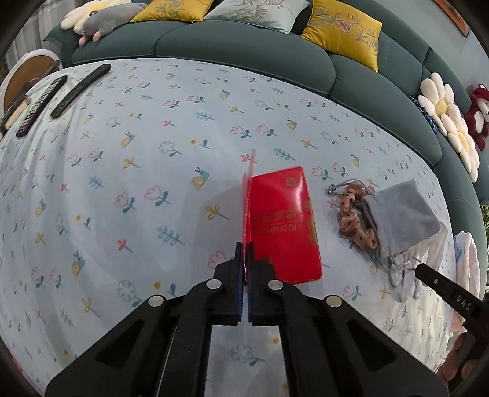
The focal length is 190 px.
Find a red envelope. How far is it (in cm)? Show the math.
Location: (284, 226)
Endpoints: (245, 234), (314, 222)
Size in the image = √((314 - 245)² + (234 - 222)²) = 70 px
Real size ≈ 5.0 cm
Distance from the camera = focal length × real size / size in the image = 190 × 5.0 / 70 = 13.6 cm
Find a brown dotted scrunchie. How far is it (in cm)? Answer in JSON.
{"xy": [351, 214], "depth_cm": 15.8}
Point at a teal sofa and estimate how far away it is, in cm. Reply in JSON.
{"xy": [244, 46], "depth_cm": 50.0}
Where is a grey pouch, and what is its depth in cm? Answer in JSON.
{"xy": [397, 214], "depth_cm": 15.3}
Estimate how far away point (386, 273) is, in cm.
15.0
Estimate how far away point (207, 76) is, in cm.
24.0
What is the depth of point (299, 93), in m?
0.261
